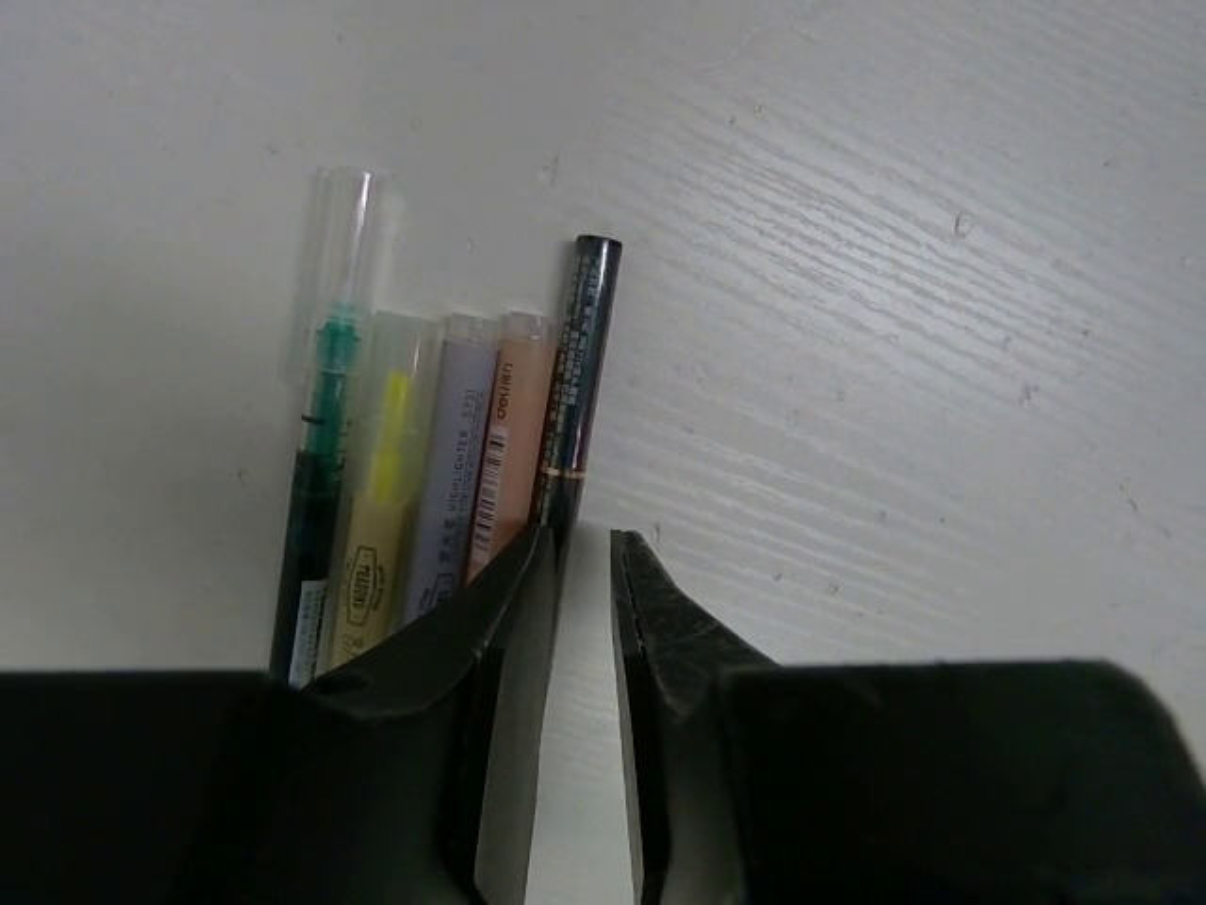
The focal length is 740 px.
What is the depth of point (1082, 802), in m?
0.030
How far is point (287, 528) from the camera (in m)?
0.155
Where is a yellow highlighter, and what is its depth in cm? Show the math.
Pixel: (391, 444)
Edge pixels: (351, 488), (414, 496)
Size in the image = √((414 - 351)² + (496 - 488)²) = 64 px
Real size ≈ 1.3 cm
Depth = focal length × real size / size in the image = 740 × 1.3 / 64 = 15.0 cm
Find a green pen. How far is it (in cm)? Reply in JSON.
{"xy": [349, 197], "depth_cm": 14.9}
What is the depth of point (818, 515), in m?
0.168
